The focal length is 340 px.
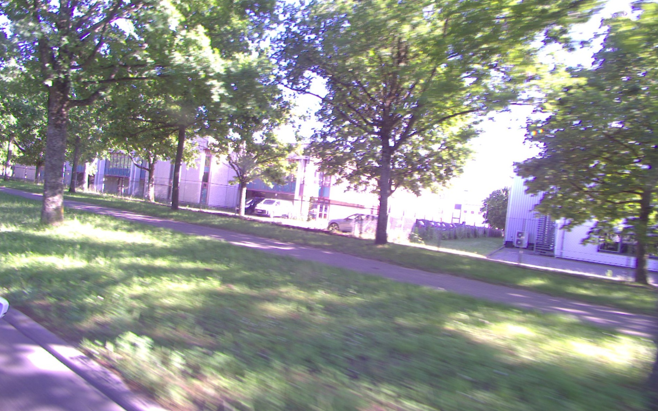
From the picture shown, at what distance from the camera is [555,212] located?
1228 centimetres

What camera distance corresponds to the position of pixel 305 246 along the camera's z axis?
440 inches

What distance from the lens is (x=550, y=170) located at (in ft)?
43.1

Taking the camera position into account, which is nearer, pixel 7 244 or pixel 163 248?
pixel 7 244

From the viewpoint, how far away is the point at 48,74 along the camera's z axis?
8298mm

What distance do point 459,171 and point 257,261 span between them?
444 inches

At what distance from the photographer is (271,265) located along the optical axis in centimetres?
714

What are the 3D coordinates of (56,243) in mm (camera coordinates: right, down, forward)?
(-5553, 742, 6991)

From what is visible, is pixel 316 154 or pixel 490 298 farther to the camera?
pixel 316 154

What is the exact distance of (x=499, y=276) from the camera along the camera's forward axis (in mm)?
8856

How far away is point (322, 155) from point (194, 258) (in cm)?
897

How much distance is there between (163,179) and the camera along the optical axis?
4216cm

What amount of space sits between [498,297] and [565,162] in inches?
315

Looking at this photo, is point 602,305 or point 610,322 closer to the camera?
point 610,322

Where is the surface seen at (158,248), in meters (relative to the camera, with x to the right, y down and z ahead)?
(-3.87, 0.94, 7.76)

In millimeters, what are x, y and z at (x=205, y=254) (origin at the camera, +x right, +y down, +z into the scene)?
(-2688, 1023, 7427)

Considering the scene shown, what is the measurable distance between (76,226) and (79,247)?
129 inches

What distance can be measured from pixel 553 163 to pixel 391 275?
8.34 m

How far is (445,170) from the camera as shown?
1591cm

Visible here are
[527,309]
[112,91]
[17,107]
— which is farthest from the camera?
[17,107]

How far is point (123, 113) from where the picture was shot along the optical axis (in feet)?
54.0

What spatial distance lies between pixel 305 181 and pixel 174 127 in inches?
749

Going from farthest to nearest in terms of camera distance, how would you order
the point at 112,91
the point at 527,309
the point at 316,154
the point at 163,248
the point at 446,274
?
the point at 316,154, the point at 112,91, the point at 446,274, the point at 163,248, the point at 527,309
